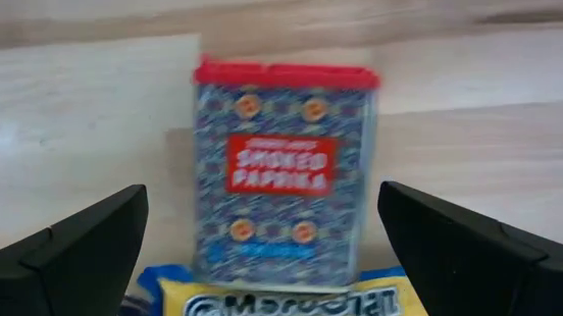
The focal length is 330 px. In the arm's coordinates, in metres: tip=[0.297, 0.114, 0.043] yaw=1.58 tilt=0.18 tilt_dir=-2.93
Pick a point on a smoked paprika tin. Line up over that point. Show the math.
Smoked paprika tin: at (286, 120)
Where the gripper would land: (271, 198)
Error right in the image ≈ 0.004 m
Error up in the image ≈ 0.026 m
Image right, in the arm's axes = (cos(yaw), sin(yaw)) = (cos(1.58), sin(1.58)) = (-0.009, 1.000)
Image up, in the arm's axes = (-sin(yaw), cos(yaw)) = (-1.000, -0.009)
Move = error right × image right + error up × image up = 0.004 × (-0.009, 1.000) + 0.026 × (-1.000, -0.009) = (-0.026, 0.004) m
New position = tip + move = (0.297, 0.114) + (-0.026, 0.004) = (0.271, 0.118) m
Distance to move = √((-0.026)² + 0.004²) = 0.026 m
Lined up before moving (within 0.02 m)? 0.026 ≥ 0.02, so no
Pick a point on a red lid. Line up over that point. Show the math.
Red lid: at (232, 73)
Where the gripper would land: (271, 198)
Error right in the image ≈ -0.013 m
Error up in the image ≈ 0.041 m
Image right, in the arm's axes = (cos(yaw), sin(yaw)) = (cos(1.58), sin(1.58)) = (-0.009, 1.000)
Image up, in the arm's axes = (-sin(yaw), cos(yaw)) = (-1.000, -0.009)
Move = error right × image right + error up × image up = -0.013 × (-0.009, 1.000) + 0.041 × (-1.000, -0.009) = (-0.041, -0.013) m
New position = tip + move = (0.297, 0.114) + (-0.041, -0.013) = (0.256, 0.101) m
Distance to move = √((-0.041)² + (-0.013)²) = 0.043 m
Lined up before moving (within 0.02 m)? 0.043 ≥ 0.02, so no
